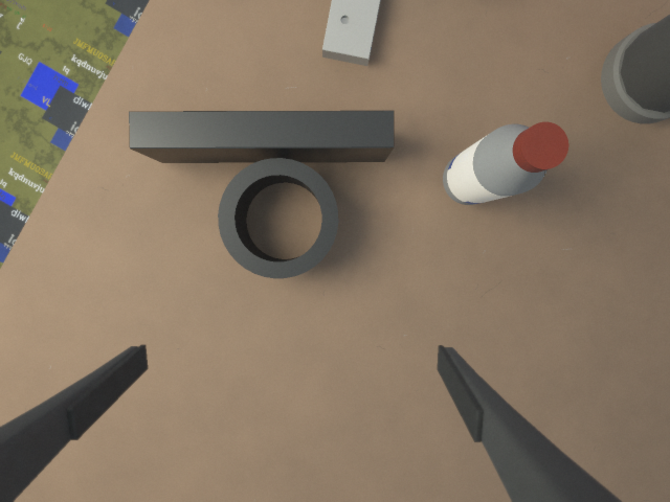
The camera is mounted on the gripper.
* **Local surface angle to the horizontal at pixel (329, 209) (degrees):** 0
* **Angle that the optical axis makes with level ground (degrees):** 88
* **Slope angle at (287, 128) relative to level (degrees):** 0
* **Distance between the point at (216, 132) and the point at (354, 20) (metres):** 0.172
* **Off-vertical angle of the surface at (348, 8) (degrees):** 90
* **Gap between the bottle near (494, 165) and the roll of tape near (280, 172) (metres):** 0.109
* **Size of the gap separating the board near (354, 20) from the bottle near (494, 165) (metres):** 0.123
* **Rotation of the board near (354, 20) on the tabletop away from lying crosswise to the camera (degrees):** 79
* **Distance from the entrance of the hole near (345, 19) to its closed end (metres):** 0.004
